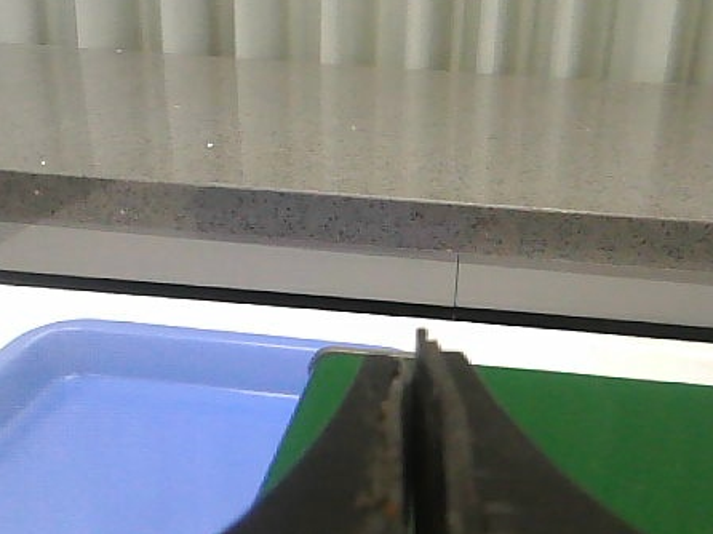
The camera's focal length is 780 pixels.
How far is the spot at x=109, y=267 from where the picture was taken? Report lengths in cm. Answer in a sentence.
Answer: Relative to the camera, the spot at x=109, y=267 sits at a depth of 64 centimetres.
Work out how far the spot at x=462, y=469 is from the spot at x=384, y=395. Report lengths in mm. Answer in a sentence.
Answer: The segment joining the spot at x=462, y=469 and the spot at x=384, y=395 has a length of 22 millimetres.
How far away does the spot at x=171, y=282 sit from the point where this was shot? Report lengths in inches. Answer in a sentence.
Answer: The spot at x=171, y=282 lies at roughly 25 inches from the camera.
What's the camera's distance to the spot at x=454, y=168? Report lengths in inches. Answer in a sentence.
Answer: Looking through the camera, the spot at x=454, y=168 is about 26 inches away.
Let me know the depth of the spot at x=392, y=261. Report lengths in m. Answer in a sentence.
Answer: From where the picture was taken, the spot at x=392, y=261 is about 0.60 metres away.
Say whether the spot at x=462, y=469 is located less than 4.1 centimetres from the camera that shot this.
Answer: nope
